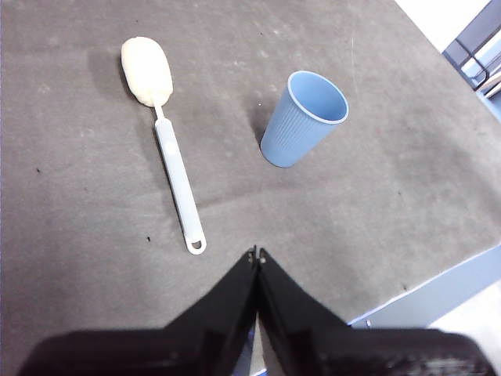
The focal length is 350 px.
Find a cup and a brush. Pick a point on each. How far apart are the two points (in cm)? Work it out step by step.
Cup: at (304, 119), depth ≈ 39.6 cm
Brush: at (168, 150), depth ≈ 39.5 cm
Gap in the image plane ≈ 15.5 cm
Depth gap = 39.6 - 39.5 = 0.1 cm
Total distance = √(gap in the image plane² + depth gap²) = √(15.5² + 0.1²) = 15.5 cm
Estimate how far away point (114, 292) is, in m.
0.313
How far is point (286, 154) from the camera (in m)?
0.456
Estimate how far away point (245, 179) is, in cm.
44.4
